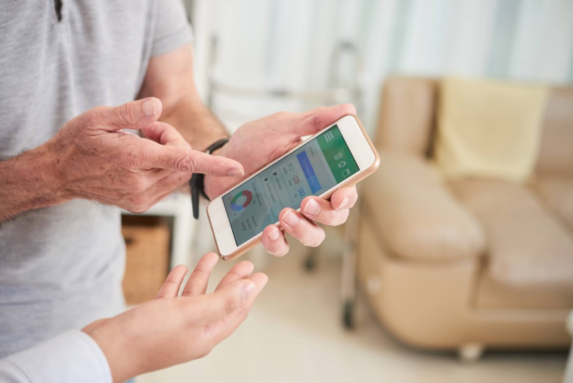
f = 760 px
Q: How far is the smartphone from me, looking through this camera, in cm? Roughly is fine.
A: ~56 cm
Q: Give the 3D distance separating the black wristband @ [201, 178] and the spot at [344, 196]. (Unit: cm) Roughly is fine.
A: ~13 cm
Q: The smartphone @ [291, 184] is how far from the spot at [44, 320], in cm? Roughly is fine.
A: ~20 cm
Q: For this image, is the black wristband less than 30 cm away from the camera? (yes/no)
A: no
Q: distance from the spot at [181, 325] to the spot at [310, 178], in cm? Roughly is fine.
A: ~17 cm
Q: Which one's nearer, the spot at [344, 196] or the spot at [181, 325]?
A: the spot at [181, 325]
Q: Please tell me the depth of the spot at [310, 178] as seen from the camera. (Unit: cm) Roughly is fine.
A: ~55 cm
